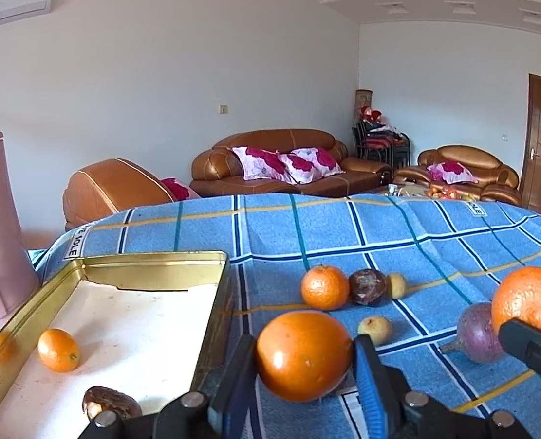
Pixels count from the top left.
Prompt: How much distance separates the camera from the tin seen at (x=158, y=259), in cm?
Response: About 29.6 cm from the camera.

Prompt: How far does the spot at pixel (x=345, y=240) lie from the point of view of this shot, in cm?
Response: It's roughly 36.2 cm from the lens.

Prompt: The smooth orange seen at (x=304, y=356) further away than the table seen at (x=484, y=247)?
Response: no

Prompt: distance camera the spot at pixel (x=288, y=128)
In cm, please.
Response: I'd say 345.9 cm.

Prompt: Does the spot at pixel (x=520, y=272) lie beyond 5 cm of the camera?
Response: yes

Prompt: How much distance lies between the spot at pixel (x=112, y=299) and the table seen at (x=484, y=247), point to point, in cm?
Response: Just about 49.1 cm.

